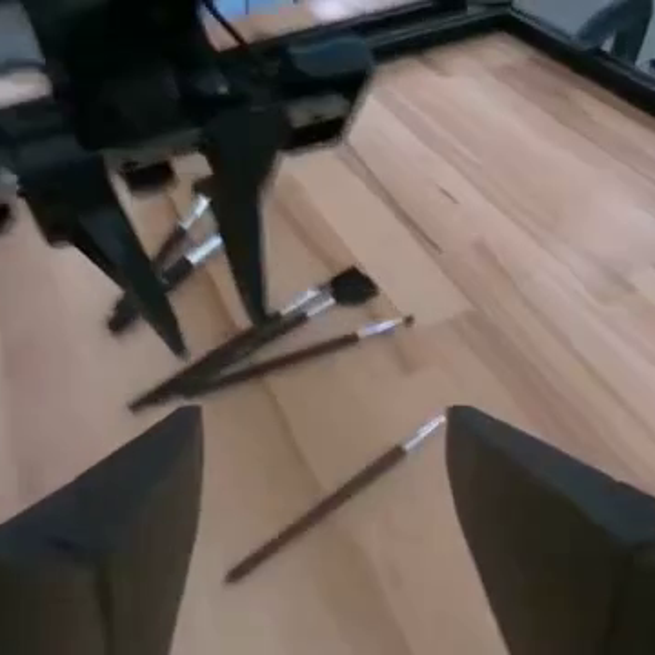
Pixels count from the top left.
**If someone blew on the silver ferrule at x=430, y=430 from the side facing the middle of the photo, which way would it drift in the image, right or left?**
right

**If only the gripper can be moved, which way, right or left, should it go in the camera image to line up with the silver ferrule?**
right

